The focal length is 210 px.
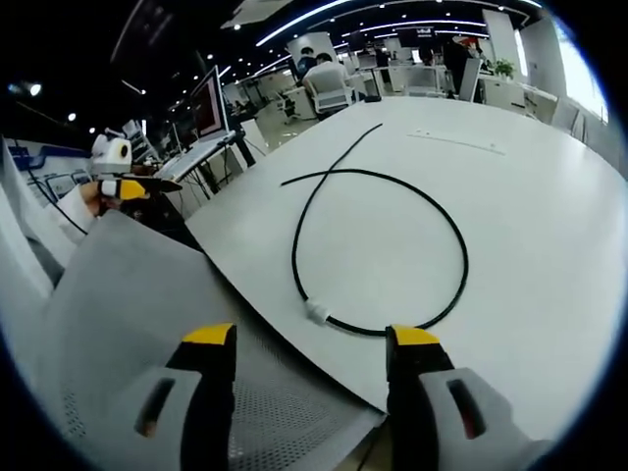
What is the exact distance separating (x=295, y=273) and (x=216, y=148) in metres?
0.48

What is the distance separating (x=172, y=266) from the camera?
284mm

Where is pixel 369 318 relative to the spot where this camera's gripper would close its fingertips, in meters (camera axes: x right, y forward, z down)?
(0.056, 0.085, 0.031)

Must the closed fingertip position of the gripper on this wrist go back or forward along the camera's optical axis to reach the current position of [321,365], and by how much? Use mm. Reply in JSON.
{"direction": "forward", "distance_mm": 63}

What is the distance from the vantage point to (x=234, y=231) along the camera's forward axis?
16.69 inches

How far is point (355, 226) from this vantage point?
0.32 m

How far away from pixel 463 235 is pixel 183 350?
31.7 cm

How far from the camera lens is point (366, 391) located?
15.4 centimetres

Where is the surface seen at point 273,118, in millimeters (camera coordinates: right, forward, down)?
(-1060, 4551, -2967)

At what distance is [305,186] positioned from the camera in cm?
45.2

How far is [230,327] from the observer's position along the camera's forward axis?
0.289 ft

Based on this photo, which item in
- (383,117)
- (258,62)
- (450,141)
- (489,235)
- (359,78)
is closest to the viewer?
(489,235)

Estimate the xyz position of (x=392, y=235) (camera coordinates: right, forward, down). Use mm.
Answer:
(110, 281, -1)

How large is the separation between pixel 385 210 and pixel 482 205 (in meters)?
0.17

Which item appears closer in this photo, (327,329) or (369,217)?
(327,329)

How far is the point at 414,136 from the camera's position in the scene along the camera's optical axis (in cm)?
47.9

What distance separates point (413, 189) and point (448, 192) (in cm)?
6.6

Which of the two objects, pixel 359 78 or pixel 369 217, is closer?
pixel 369 217

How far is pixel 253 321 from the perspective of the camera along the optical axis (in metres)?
0.28

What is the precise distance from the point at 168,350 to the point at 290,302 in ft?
0.55

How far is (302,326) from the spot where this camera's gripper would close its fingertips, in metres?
0.12

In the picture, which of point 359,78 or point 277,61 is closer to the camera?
point 359,78

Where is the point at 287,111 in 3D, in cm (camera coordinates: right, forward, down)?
(-61.6, 391.1, -271.8)

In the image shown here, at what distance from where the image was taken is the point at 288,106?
3.85m

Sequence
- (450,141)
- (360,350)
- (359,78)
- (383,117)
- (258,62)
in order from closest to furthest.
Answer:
(360,350), (450,141), (383,117), (359,78), (258,62)

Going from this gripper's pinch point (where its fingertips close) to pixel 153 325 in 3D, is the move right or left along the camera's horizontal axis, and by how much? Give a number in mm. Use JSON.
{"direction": "left", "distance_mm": 189}

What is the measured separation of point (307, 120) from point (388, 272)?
4443 mm
